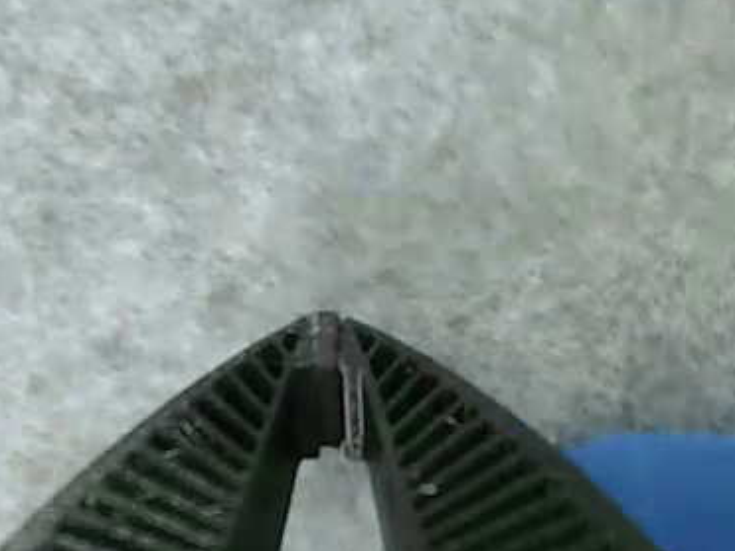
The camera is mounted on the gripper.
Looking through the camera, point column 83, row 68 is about 122 millimetres away.
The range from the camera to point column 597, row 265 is 133 millimetres.
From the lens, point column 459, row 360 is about 134 millimetres away.
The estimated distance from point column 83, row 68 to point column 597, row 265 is 78 millimetres.
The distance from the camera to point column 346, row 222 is 129 millimetres.
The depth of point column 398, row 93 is 126 millimetres.
